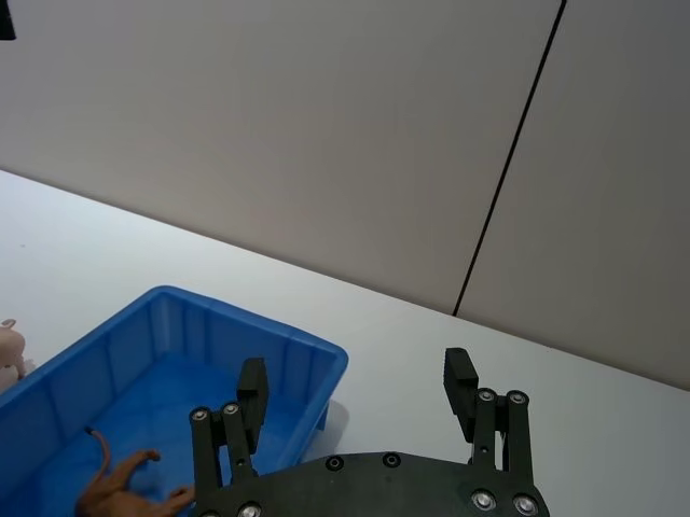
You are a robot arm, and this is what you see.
Operator: How big is the depth gap between pixel <336, 21> and pixel <175, 435>? Give it in mm.
Robot: 98
Operator: How much distance lies between pixel <223, 130> and pixel <613, 466>, point to point? Give it in mm.
Robot: 527
Operator: Tell me by how much pixel <33, 85> is farther from the camera than pixel <613, 466>. Give it in mm.
Robot: 204
Operator: How far are pixel <175, 435> and pixel <33, 85> from each other? Give it in mm.
Robot: 527
Operator: Of pixel <208, 93> and pixel <425, 428>, which one is farther from the camera?
Robot: pixel <208, 93>
